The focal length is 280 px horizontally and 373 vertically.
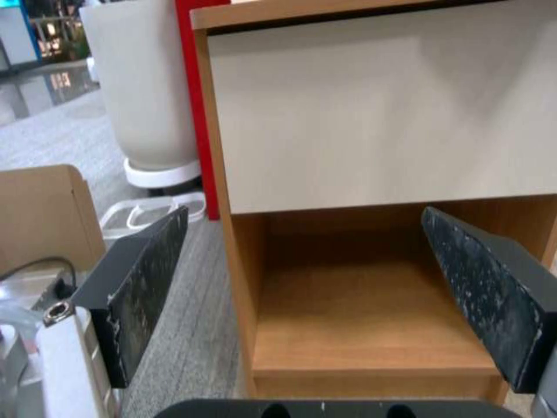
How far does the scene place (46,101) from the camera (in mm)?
2790

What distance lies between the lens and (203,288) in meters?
0.674

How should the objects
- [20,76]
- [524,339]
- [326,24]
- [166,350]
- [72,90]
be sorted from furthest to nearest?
[20,76], [72,90], [166,350], [326,24], [524,339]

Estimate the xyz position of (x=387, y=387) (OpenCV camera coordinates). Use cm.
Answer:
(16.8, 20.7, 43.3)

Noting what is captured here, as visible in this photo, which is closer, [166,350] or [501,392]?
[501,392]

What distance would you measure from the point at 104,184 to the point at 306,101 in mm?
1157

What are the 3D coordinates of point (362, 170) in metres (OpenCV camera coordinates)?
(0.090, -0.031, 0.304)

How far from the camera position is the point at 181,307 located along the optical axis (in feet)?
2.085

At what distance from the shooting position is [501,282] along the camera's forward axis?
0.082 metres

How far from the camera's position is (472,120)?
0.277 metres

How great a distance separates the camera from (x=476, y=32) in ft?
0.813

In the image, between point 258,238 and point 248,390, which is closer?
point 248,390

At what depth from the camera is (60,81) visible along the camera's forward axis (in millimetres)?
3754

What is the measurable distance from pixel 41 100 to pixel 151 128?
2897 mm

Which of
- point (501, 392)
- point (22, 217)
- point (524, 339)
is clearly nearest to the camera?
point (524, 339)

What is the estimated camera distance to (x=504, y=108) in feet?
0.888

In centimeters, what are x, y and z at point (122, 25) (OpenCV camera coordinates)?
(-43.4, -38.2, 77.9)

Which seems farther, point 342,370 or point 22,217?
point 22,217

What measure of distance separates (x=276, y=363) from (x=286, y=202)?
214 millimetres

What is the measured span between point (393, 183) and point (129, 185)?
1.104 metres

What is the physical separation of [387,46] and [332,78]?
53mm

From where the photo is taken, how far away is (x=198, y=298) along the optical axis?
0.649 m

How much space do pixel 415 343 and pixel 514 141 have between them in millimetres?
263
